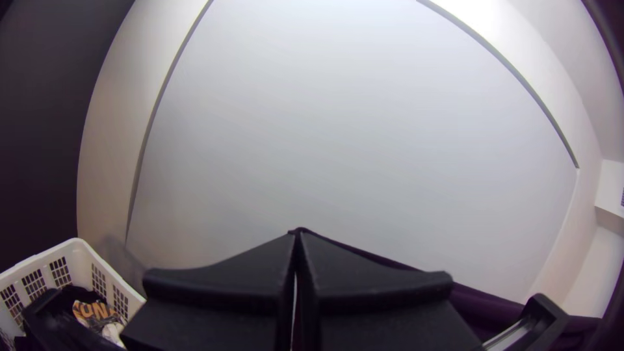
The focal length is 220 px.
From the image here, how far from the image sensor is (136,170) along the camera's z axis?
70.5 centimetres

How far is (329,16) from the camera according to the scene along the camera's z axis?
524mm

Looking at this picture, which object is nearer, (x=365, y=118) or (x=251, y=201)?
(x=365, y=118)

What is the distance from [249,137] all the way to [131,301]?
0.61 metres

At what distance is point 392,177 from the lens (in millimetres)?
562

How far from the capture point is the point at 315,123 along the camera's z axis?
1.896ft

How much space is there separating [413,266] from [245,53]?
82.4 centimetres

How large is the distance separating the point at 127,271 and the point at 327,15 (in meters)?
1.32

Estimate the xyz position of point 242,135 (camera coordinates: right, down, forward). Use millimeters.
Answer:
(-153, -125, 615)

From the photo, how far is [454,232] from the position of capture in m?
0.55

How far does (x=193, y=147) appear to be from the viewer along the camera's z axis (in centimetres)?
64.7

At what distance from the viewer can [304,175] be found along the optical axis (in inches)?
23.67

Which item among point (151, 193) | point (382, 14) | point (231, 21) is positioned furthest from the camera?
point (151, 193)

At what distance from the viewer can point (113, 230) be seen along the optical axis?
778 millimetres

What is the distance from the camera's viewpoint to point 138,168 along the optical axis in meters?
0.70

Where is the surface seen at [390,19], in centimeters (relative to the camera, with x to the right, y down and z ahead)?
(27.8, -47.4, 49.3)

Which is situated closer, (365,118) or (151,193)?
(365,118)

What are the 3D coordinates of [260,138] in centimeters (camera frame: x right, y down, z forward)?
(-9.7, -11.5, 60.7)

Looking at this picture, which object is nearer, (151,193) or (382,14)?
(382,14)

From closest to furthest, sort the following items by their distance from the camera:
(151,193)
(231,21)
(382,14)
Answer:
(382,14) → (231,21) → (151,193)

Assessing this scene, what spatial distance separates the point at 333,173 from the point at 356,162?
0.220 feet

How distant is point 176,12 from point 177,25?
0.255 feet

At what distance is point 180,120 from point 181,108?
0.128 feet
